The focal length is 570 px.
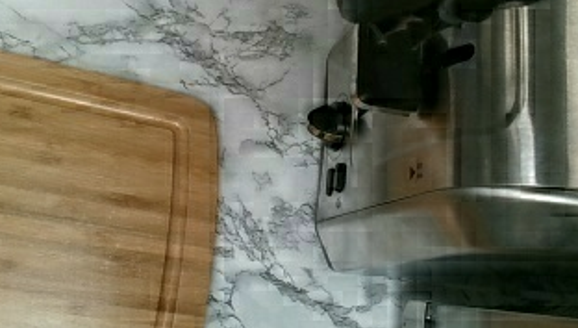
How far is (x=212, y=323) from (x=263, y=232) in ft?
0.198

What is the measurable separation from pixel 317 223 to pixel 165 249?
3.43 inches

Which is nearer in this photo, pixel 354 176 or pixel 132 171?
pixel 354 176

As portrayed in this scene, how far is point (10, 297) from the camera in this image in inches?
11.66

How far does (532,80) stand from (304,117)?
0.187 meters

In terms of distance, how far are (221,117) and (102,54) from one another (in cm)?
8.1

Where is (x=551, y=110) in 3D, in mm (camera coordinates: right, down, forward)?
(94, -19, 203)

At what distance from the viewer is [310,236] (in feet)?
1.189

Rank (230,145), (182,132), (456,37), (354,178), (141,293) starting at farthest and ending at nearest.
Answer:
(230,145), (182,132), (141,293), (354,178), (456,37)

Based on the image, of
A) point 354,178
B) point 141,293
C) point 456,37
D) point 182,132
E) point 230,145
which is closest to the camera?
point 456,37

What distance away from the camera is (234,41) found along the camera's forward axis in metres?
0.372

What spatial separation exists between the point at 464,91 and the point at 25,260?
0.233 m

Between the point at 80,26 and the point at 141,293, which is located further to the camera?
the point at 80,26

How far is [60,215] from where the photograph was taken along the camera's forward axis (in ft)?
1.014

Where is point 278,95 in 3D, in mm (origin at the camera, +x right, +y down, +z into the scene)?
(-7, -45, 373)

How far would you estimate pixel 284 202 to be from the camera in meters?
0.362

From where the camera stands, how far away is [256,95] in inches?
14.53

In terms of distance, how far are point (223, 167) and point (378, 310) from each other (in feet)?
0.437

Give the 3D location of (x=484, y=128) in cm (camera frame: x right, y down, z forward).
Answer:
(7.2, -1.3, 20.9)

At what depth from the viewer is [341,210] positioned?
0.991 ft

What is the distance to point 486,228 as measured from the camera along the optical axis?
0.209 meters

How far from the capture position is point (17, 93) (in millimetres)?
314

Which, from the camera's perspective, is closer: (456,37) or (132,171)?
(456,37)
